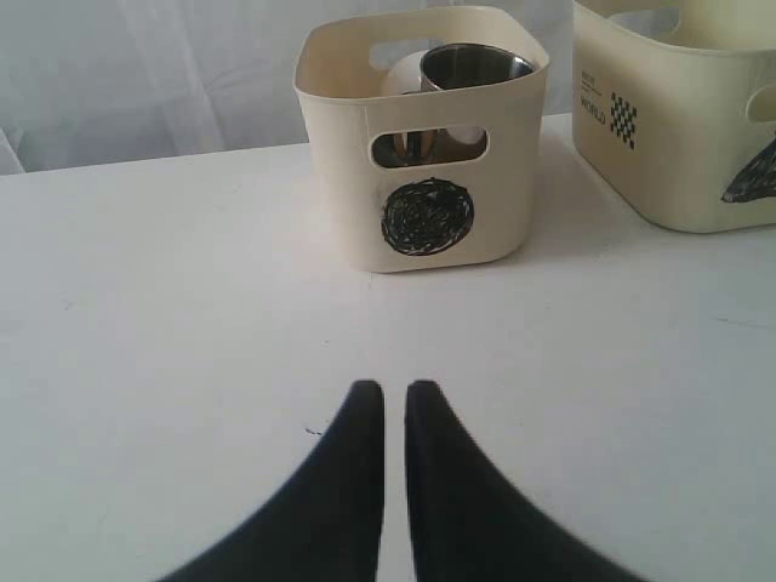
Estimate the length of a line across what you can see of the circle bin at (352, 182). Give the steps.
Physical size ≈ 15.2 cm
Edge pixels: (313, 152), (540, 126)
Apparent size = √((540 − 313)² + (152 − 126)²) = 228 px
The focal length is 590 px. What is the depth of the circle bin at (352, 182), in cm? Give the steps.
Distance = focal length × physical size ÷ apparent size = 590 × 15.2 ÷ 228 = 39.3 cm
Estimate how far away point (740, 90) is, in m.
0.373
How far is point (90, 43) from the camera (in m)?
0.702
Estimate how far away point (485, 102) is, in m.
0.365
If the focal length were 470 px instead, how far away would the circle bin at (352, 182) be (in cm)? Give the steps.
Distance = focal length × physical size ÷ apparent size = 470 × 15.2 ÷ 228 = 31.3 cm
